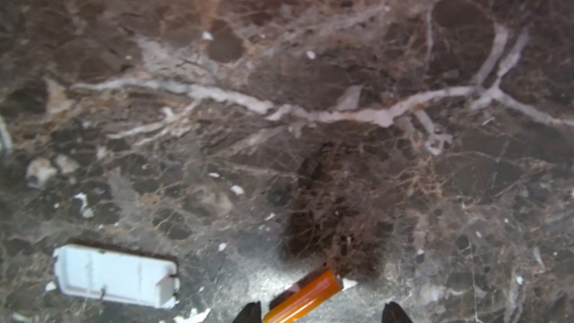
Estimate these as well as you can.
If you guide a person facing the camera toward the small white rectangular plastic cover seen at (96, 273) by clock directions, with 12 straight ahead, is it closer to 3 o'clock or 9 o'clock?
[1] 9 o'clock
[2] 3 o'clock
2
Measured horizontally, which side edge of the photo is a longer distance from the small white rectangular plastic cover seen at (96, 273): right or left?
[1] right
[2] left
1
